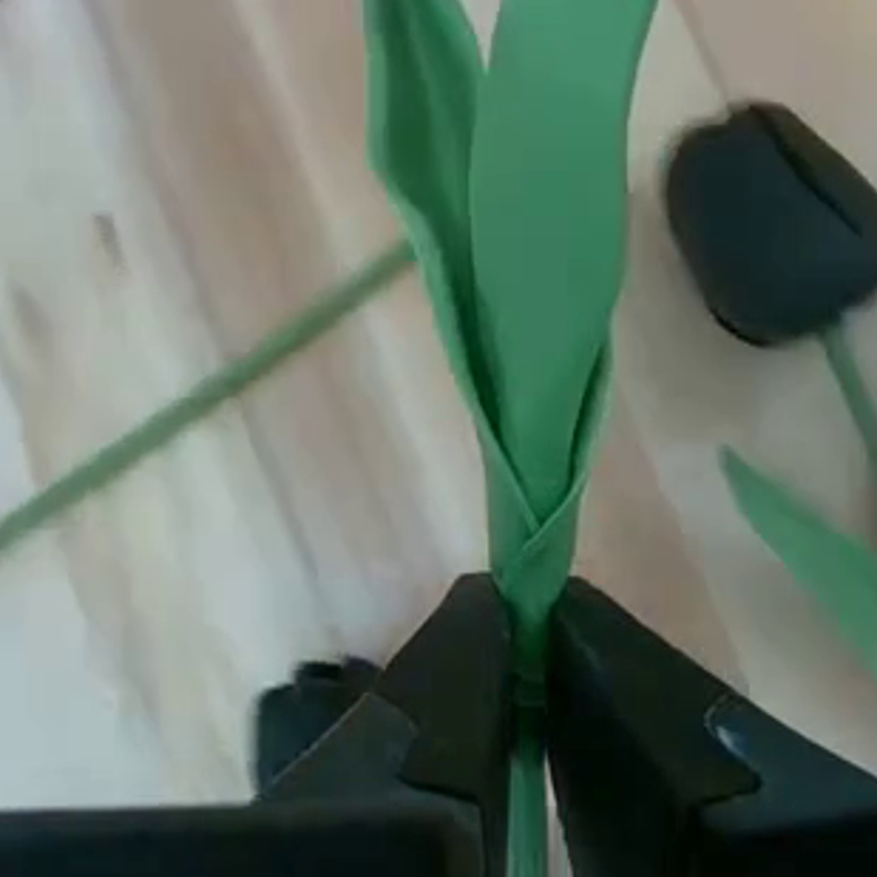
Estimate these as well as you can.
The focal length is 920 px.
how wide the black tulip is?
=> About 32 millimetres.
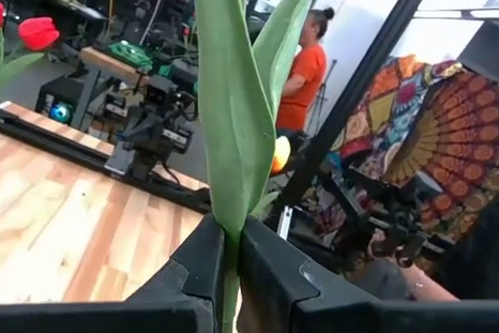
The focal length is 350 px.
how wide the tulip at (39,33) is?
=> About 44 millimetres.
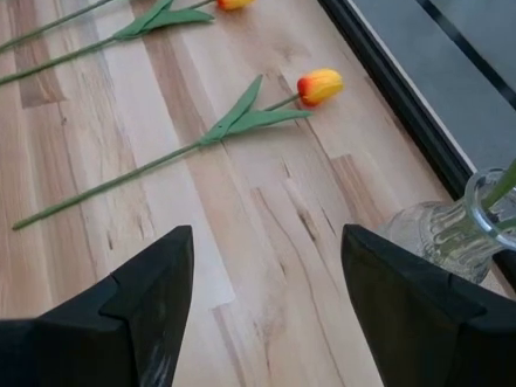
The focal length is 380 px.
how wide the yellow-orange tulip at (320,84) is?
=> About 30 millimetres.
